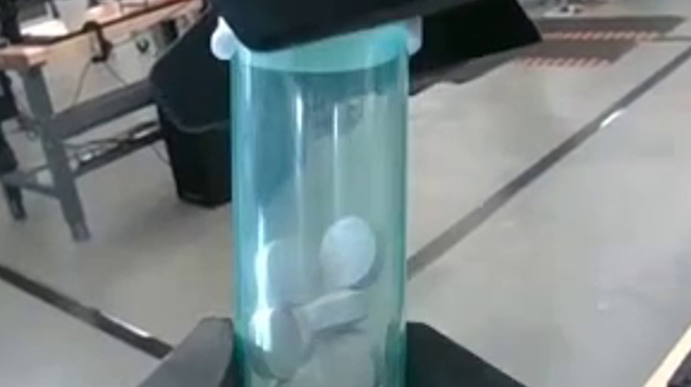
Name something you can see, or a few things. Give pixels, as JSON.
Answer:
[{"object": "clear vial", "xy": [321, 256]}]

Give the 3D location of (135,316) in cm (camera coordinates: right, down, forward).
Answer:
(-71.1, 41.5, 253.9)

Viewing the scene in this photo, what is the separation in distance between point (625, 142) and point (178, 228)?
1862mm

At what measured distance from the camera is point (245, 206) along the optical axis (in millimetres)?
98

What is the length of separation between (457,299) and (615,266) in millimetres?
485

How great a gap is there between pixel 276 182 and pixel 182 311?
2527 millimetres

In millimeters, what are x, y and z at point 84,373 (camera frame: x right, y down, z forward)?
(-788, 546, 2251)

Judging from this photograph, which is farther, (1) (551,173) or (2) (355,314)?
(1) (551,173)

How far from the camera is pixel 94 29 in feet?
10.04

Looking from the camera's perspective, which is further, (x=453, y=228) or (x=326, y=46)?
(x=453, y=228)

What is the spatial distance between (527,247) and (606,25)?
284.8 centimetres

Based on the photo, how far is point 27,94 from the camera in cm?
300.3

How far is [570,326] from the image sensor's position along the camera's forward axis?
215.8 centimetres

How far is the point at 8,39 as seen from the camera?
315.3 centimetres

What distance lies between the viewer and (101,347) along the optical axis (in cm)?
238.5

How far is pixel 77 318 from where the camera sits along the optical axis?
2569 mm

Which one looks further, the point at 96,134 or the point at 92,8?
the point at 96,134

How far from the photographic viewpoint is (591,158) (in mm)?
3186
